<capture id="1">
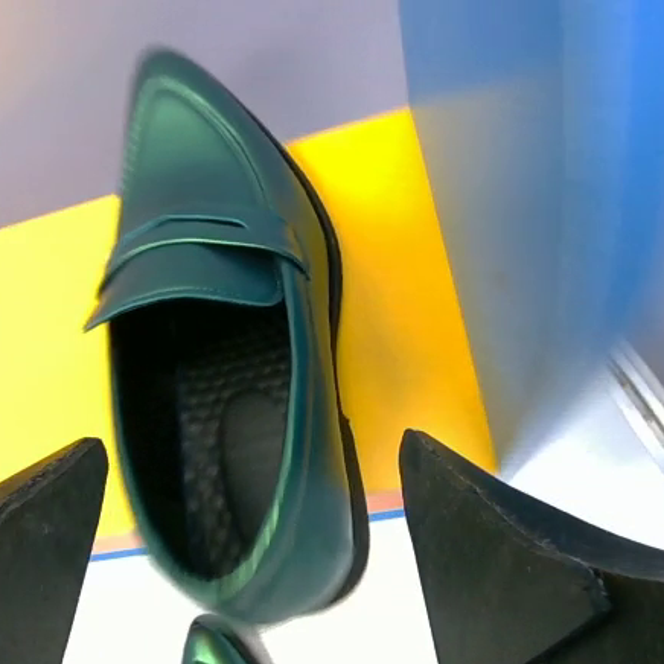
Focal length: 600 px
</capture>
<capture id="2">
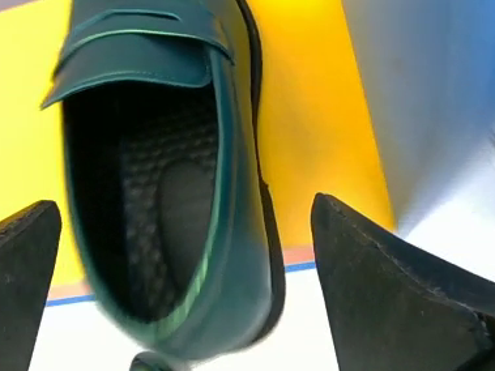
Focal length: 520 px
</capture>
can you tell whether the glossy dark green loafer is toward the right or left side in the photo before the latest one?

left

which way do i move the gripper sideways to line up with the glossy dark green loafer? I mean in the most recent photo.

left

